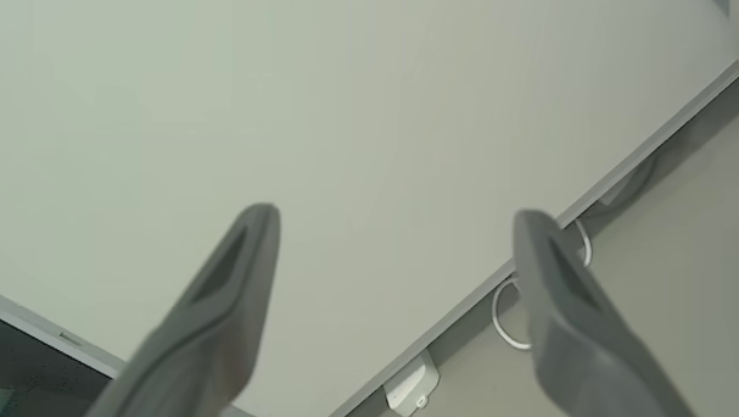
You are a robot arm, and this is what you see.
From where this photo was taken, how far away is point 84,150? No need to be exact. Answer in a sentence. The camera sees point 84,150 at a depth of 78 cm.
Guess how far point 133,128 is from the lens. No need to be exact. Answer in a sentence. The camera is separated from point 133,128 by 76 cm.
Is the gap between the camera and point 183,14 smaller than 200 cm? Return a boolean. true
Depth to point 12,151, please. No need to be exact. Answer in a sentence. Along the camera's viewing axis, point 12,151 is 78 cm out.
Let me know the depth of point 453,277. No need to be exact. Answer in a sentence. From the viewpoint of this photo, point 453,277 is 88 cm away.
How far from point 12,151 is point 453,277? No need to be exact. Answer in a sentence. Point 453,277 and point 12,151 are 62 cm apart.
